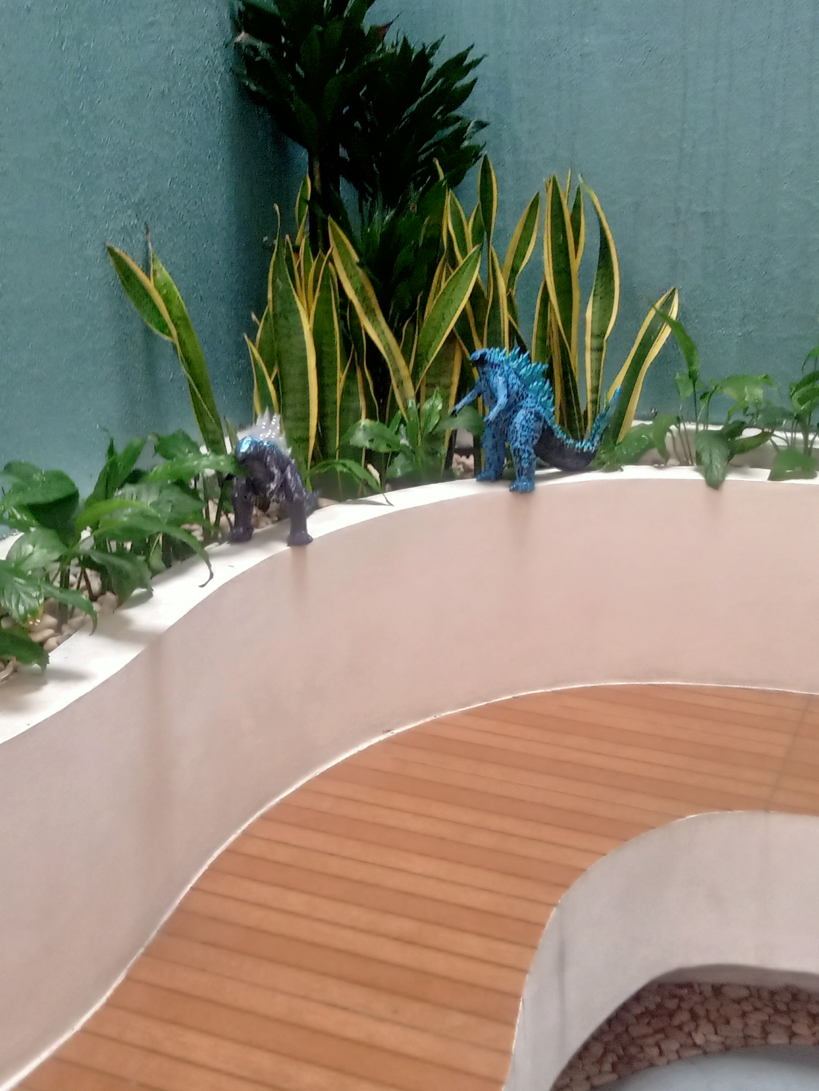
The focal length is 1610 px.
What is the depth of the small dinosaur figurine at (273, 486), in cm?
233.0
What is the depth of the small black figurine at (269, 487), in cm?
233.0
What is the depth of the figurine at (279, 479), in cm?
233.0
